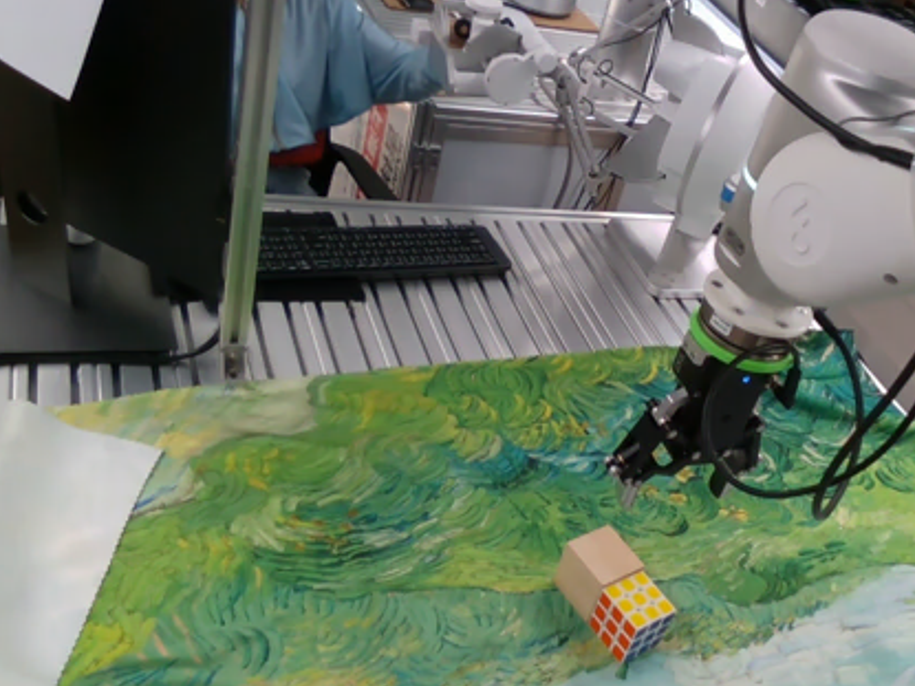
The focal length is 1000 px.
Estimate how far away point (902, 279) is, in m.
0.52
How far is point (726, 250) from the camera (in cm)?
75.5
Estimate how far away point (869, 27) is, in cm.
62.9
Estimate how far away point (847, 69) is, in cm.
63.7
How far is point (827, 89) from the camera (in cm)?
65.1
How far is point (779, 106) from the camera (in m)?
0.70
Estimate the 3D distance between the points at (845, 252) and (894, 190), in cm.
4.3
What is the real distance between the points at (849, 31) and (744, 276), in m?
0.19
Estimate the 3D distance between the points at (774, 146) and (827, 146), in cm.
16.3
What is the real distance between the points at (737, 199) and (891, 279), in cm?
23.8
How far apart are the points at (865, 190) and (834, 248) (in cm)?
3.6
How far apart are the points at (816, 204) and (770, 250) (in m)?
0.04
